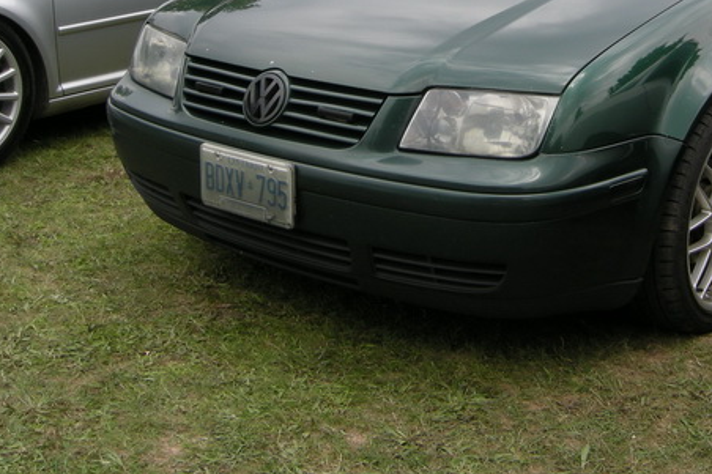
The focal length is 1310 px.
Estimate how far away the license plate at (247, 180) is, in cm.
307.7
